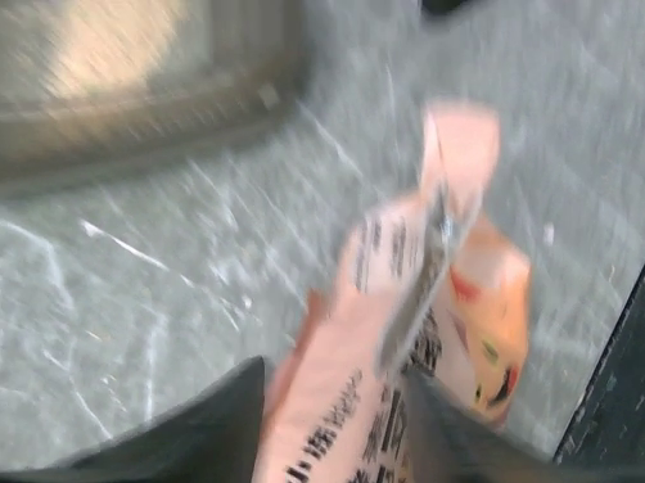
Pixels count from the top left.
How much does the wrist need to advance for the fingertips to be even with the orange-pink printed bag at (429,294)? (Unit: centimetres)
6.0 cm
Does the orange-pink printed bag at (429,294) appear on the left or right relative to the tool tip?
right
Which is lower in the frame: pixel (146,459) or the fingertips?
pixel (146,459)
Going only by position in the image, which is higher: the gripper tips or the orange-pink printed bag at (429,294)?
the orange-pink printed bag at (429,294)
